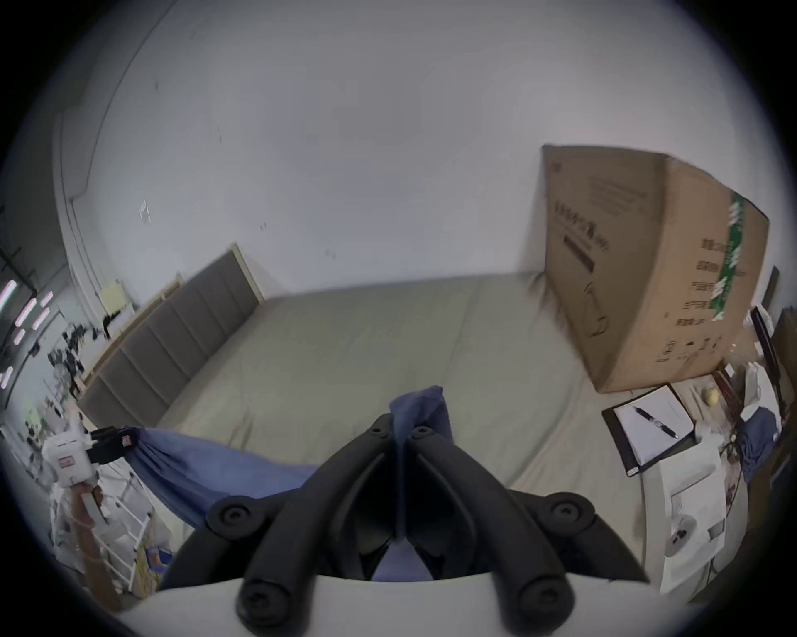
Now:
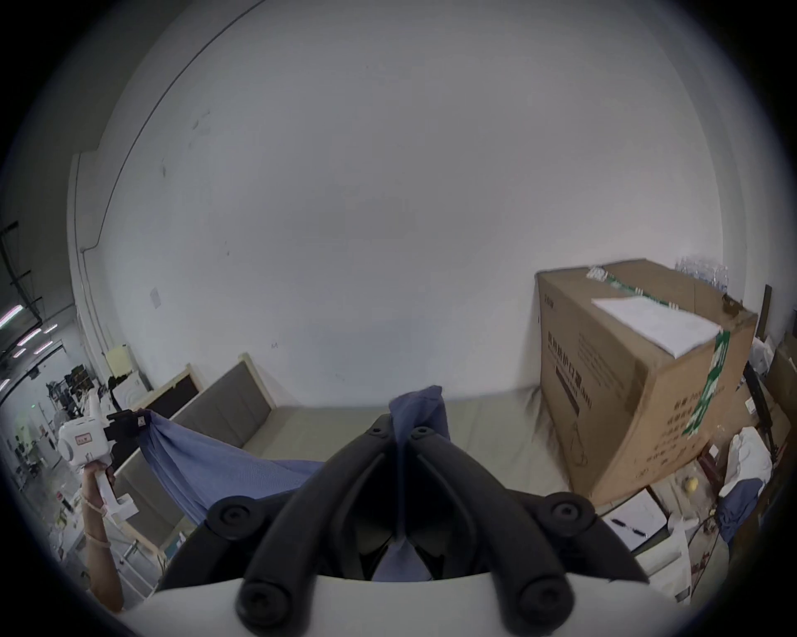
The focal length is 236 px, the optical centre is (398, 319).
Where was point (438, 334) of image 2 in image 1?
[437, 199]
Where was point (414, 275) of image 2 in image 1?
[414, 135]
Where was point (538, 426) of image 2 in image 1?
[543, 304]
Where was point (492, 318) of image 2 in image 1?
[495, 186]
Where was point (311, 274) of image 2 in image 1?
[306, 142]
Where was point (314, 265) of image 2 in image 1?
[309, 133]
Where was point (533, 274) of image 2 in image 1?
[539, 148]
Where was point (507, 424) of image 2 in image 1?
[510, 299]
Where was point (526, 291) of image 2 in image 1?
[531, 162]
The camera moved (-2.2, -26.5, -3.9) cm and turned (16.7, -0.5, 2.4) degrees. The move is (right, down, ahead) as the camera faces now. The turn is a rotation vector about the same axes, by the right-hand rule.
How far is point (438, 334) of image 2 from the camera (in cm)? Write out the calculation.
In image 1: (437, 199)
Lens distortion: too large to triangulate
Estimated depth ≈ 92.9 cm
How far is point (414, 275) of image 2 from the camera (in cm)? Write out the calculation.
In image 1: (414, 135)
Lens distortion: too large to triangulate
Estimated depth ≈ 86.1 cm
